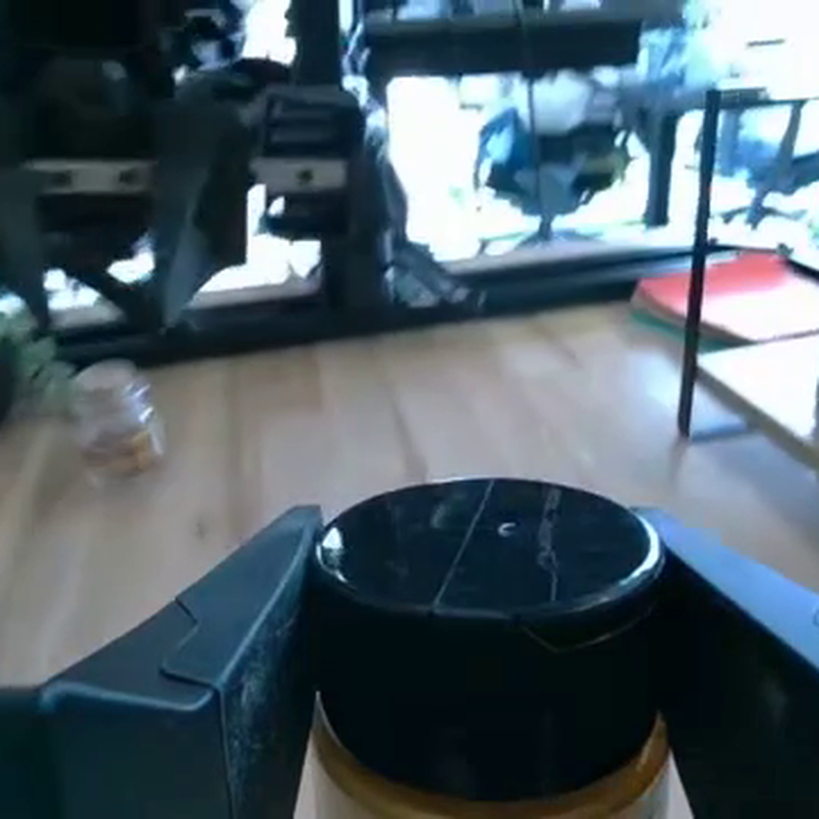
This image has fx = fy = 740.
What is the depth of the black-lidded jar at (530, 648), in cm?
8.1
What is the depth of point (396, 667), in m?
0.076
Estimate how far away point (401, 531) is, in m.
0.092
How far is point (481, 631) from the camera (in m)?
0.072
